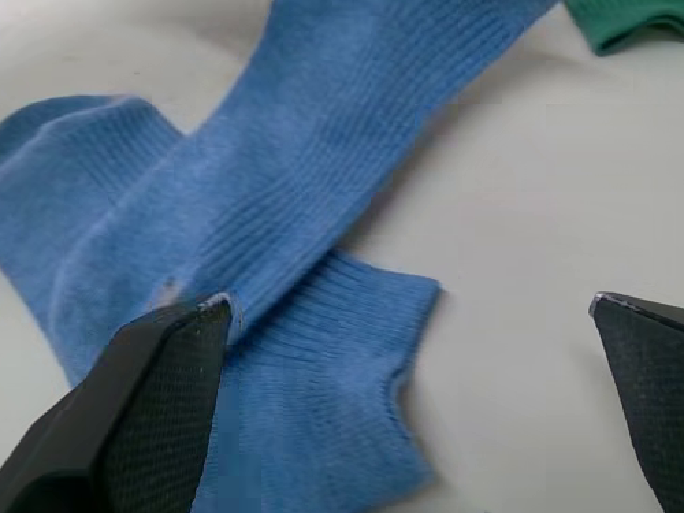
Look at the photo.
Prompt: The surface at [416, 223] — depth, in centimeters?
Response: Approximately 16.7cm

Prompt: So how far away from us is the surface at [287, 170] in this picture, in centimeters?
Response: Approximately 17.8cm

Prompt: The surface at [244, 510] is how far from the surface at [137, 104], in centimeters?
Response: Approximately 16.9cm

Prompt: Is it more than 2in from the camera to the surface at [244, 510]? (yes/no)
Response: Yes

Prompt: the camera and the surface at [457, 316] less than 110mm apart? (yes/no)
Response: No

